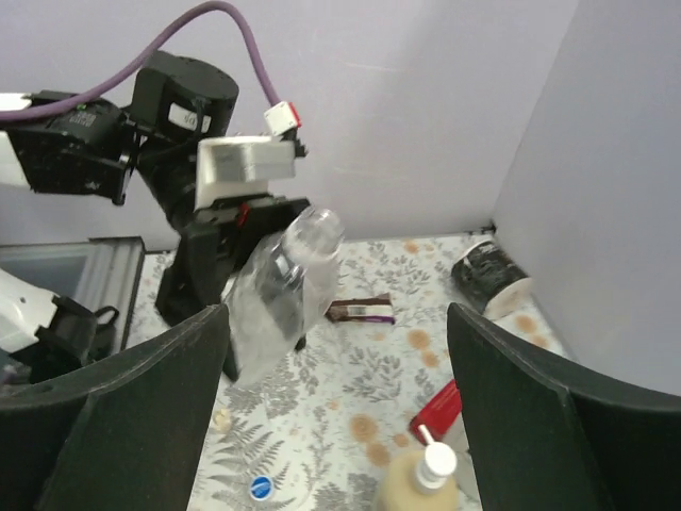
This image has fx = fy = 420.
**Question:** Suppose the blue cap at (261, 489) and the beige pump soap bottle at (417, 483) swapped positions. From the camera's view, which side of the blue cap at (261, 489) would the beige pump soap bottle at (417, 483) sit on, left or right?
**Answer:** left

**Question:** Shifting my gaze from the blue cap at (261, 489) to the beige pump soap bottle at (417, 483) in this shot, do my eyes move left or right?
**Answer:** right

